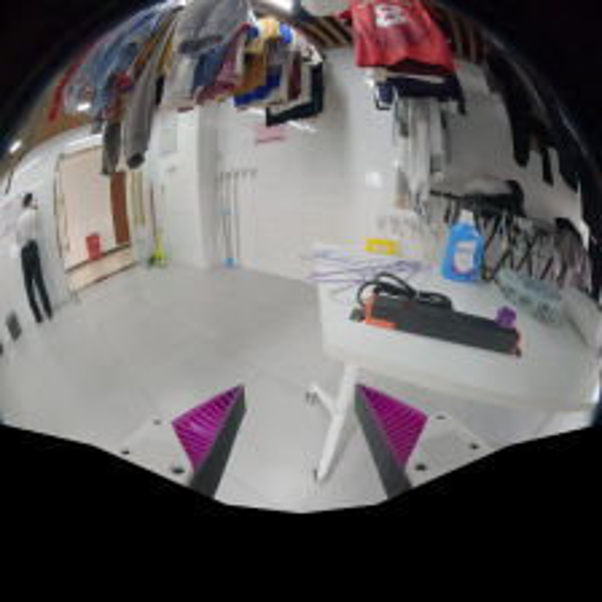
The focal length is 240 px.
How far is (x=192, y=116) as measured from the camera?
177.8 centimetres

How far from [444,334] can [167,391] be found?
1.369 meters

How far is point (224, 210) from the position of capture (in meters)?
2.531

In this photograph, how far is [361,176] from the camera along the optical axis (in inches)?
66.33

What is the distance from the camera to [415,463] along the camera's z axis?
0.063m

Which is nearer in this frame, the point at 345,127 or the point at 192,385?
the point at 192,385

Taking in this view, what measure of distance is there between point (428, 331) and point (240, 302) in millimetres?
1893

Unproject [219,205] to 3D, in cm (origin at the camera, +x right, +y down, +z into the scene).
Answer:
(-98.6, -113.3, 254.3)

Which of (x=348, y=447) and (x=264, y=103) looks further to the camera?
(x=264, y=103)

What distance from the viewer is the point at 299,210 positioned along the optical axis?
2.103 metres

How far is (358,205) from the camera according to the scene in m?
1.811

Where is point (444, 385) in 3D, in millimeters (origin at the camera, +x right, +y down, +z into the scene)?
(212, 127, 283)

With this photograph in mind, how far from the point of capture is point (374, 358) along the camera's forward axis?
1.100 feet

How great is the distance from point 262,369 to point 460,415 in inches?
48.22

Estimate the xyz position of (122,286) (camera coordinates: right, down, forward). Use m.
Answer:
(-2.344, -0.181, 2.407)

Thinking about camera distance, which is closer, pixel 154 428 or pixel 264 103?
pixel 154 428

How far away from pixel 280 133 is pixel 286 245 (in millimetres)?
1163

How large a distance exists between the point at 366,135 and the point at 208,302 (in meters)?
2.020

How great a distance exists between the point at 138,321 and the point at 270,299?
1.263m

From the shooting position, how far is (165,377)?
3.992 ft

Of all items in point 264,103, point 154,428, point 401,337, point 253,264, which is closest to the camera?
point 154,428

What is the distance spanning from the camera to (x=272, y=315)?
1914 mm

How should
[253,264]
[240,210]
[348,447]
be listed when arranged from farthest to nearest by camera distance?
[253,264], [240,210], [348,447]
